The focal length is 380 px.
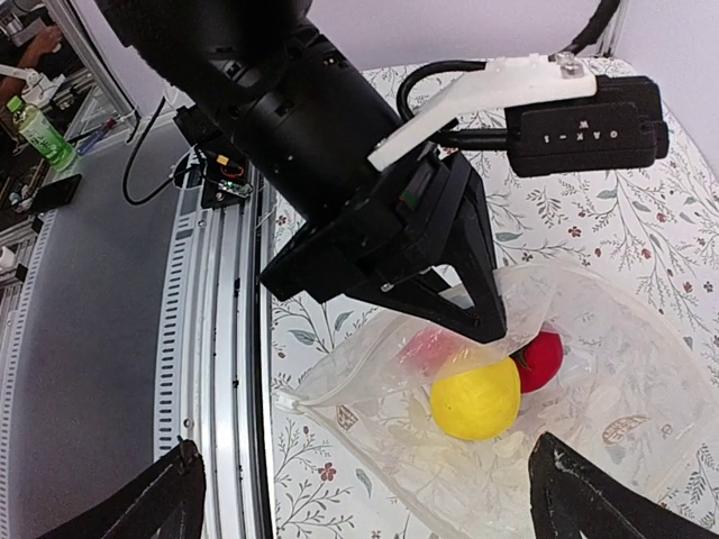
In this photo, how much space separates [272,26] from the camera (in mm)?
93

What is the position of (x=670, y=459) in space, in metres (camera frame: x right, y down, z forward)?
(0.332, 0.207, 0.281)

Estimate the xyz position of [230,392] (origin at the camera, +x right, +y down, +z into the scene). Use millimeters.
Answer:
(-145, 140, 395)

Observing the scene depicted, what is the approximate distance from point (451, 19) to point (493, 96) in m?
0.649

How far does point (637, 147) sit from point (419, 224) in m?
0.071

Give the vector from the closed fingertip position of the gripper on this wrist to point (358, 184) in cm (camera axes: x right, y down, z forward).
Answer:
(-0.2, -8.0, 3.4)

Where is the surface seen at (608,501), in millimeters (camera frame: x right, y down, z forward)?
(49, 47, 56)

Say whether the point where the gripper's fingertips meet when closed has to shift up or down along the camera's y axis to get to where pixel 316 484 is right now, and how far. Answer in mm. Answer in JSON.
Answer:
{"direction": "down", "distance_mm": 164}

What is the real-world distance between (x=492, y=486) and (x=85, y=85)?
1.352 metres

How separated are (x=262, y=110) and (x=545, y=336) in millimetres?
291

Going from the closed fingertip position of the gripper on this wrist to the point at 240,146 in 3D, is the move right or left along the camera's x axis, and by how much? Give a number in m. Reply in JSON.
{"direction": "left", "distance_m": 0.046}

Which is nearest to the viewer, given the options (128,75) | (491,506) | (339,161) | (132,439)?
(339,161)

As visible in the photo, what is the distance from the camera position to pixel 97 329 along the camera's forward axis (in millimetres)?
459

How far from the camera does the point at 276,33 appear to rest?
0.322 feet

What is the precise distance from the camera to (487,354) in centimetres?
20.7

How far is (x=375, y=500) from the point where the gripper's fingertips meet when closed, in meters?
0.289

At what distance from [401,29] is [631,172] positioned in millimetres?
458

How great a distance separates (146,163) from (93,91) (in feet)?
1.804

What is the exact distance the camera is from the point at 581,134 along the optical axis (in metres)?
0.093

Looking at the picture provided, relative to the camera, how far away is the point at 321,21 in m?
0.566

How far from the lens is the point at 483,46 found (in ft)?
2.110

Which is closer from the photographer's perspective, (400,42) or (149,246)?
(149,246)

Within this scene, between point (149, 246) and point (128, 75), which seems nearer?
point (149, 246)

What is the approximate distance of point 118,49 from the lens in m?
0.537

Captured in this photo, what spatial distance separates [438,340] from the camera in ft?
0.680

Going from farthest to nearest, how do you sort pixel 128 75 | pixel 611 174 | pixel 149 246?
pixel 128 75 > pixel 149 246 > pixel 611 174

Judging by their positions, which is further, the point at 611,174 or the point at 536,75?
the point at 611,174
